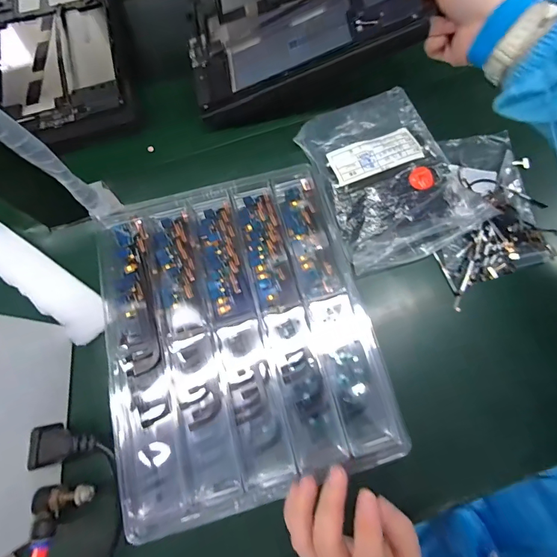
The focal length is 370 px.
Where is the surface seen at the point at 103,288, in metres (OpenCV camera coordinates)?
(-0.162, 0.007, 0.352)

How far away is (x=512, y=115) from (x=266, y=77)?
230mm

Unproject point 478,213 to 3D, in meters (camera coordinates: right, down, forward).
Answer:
(0.193, -0.063, 0.340)

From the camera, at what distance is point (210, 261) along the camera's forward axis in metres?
0.351

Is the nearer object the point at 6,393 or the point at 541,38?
the point at 541,38

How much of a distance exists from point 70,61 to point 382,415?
0.511 m

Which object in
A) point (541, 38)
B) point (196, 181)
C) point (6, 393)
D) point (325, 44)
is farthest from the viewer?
point (196, 181)

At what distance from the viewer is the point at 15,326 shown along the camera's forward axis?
0.293m

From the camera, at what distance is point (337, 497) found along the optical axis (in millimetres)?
235

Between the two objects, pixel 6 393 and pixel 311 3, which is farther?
pixel 311 3

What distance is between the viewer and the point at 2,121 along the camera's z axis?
0.254 metres

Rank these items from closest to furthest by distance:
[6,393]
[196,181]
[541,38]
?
[541,38] < [6,393] < [196,181]

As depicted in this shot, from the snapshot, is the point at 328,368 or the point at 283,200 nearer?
the point at 328,368

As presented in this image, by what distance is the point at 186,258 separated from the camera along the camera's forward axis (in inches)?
13.92

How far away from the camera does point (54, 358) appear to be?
33.5 cm

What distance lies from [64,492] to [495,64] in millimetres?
464

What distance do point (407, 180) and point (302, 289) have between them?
0.508ft

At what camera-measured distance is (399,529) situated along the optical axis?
0.854 feet

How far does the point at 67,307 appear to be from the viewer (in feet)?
1.217

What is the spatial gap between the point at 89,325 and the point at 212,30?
0.338 m

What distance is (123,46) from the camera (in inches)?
16.89

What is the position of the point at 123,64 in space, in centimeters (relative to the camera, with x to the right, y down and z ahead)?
(-18.4, -25.5, 42.0)

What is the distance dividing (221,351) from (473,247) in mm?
259
